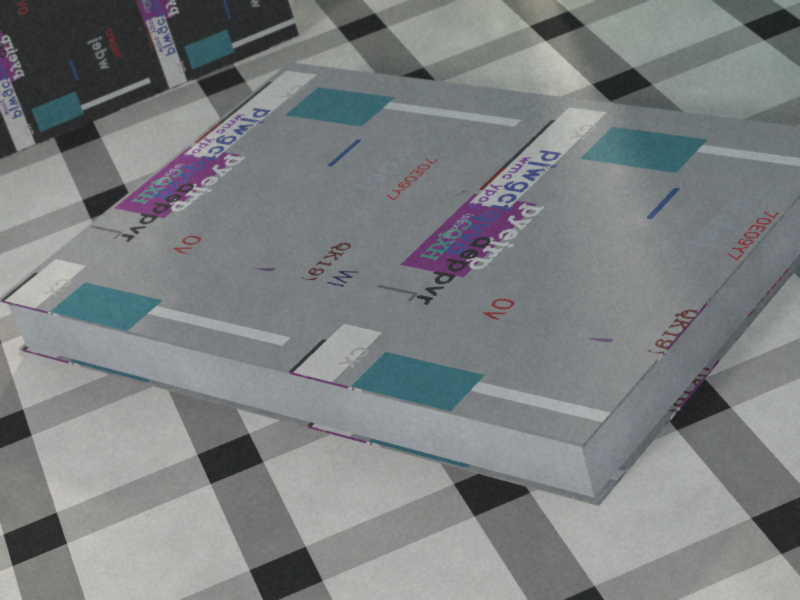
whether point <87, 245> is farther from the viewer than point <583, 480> Yep.
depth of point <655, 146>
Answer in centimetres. ~62.5 centimeters.
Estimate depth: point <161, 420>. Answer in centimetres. ~60.7 centimeters.
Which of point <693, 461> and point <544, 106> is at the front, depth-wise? Point <693, 461>.
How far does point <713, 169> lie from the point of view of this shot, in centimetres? ~60.6 centimeters.
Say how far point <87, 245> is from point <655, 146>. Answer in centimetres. ~18.4 centimeters.
